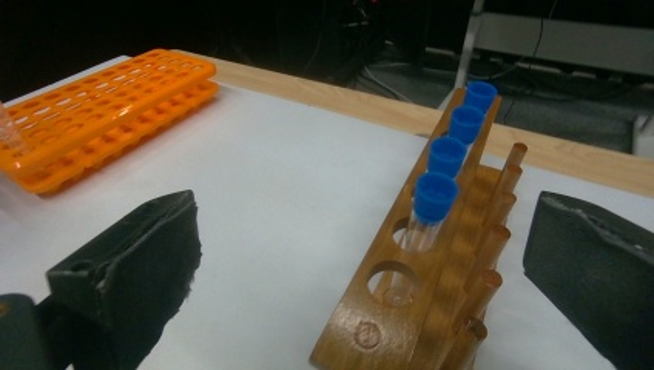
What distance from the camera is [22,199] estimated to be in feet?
1.064

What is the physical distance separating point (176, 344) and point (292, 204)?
140 mm

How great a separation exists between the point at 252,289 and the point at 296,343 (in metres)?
0.052

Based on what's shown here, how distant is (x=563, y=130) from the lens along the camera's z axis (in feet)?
4.689

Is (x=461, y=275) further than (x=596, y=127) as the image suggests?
No

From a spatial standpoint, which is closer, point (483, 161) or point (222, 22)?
point (483, 161)

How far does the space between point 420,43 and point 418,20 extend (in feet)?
0.330

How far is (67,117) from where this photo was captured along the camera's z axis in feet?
1.129

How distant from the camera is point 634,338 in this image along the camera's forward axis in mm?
62

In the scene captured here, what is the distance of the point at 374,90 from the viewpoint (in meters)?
1.772

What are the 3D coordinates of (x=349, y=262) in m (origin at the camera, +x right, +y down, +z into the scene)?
(0.018, 0.060, 0.256)

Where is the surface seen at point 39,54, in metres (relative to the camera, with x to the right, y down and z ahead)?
(-0.835, -0.378, 0.970)

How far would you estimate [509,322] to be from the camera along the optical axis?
21.7 cm

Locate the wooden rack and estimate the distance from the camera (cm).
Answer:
(431, 255), 15.7 cm

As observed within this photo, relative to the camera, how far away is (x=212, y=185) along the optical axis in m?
0.327

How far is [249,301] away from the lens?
23.6 centimetres

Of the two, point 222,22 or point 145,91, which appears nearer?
point 145,91

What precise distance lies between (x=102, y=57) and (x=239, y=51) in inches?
22.98
